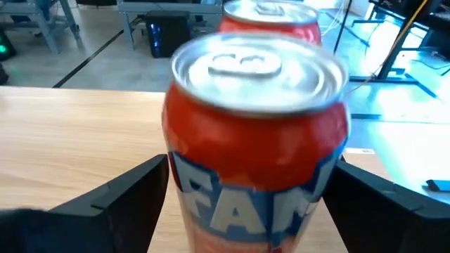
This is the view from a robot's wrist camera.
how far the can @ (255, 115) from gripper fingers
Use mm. Approx. 51 mm
